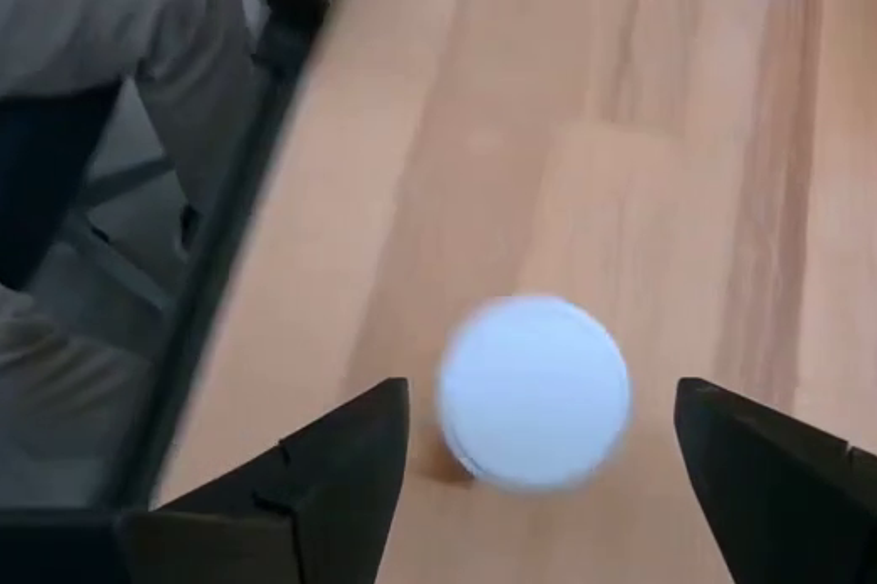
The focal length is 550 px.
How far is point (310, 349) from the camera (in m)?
0.179
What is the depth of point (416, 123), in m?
0.200
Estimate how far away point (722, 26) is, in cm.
21.2
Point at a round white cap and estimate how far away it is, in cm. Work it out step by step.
Position in the image: (536, 386)
Endpoints: (533, 297), (533, 490)
Apparent span = 490 - 297 = 193 px
True span ≈ 3.6 cm
Depth = focal length × true span / apparent span = 550 × 3.6 / 193 = 10.3 cm
